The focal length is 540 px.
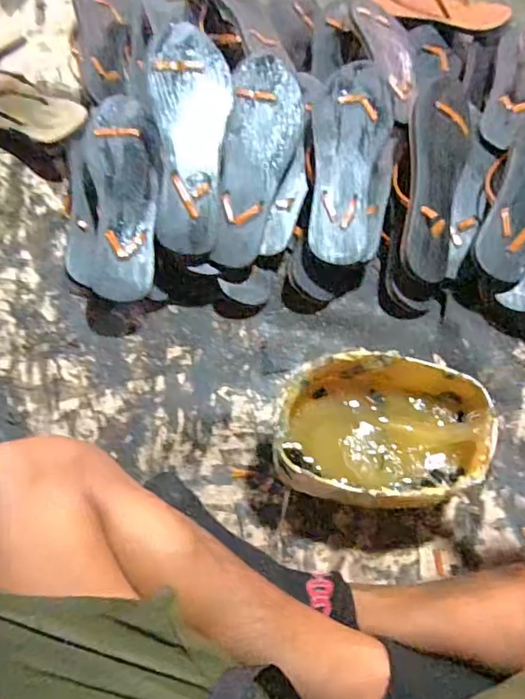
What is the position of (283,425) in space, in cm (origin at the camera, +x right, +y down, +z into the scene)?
(1.9, 6.9, 48.2)

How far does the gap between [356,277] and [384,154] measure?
143 mm

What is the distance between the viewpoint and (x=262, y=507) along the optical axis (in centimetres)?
56.5

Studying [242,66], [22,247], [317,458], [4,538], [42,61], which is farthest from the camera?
[42,61]

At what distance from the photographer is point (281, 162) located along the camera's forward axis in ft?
2.02

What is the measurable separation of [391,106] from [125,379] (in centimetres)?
43.9

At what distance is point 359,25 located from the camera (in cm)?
69.1

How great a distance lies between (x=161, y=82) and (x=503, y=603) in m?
0.59

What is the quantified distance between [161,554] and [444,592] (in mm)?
249

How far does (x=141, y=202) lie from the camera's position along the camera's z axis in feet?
1.97

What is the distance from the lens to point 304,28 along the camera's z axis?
739 mm

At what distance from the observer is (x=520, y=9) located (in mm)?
794

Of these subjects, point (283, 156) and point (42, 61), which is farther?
point (42, 61)

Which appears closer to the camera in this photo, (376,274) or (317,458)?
(317,458)

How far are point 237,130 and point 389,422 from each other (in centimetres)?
35.9

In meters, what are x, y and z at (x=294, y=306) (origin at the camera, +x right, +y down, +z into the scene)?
(0.038, -0.051, 0.641)

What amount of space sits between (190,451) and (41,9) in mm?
703

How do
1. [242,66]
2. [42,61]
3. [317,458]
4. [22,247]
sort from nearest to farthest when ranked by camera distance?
1. [317,458]
2. [242,66]
3. [22,247]
4. [42,61]

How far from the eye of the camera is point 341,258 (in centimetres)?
59.0

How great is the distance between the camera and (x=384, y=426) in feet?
1.76

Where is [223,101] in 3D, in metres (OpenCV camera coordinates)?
(-0.043, -0.270, 0.594)

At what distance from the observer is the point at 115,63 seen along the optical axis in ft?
2.39
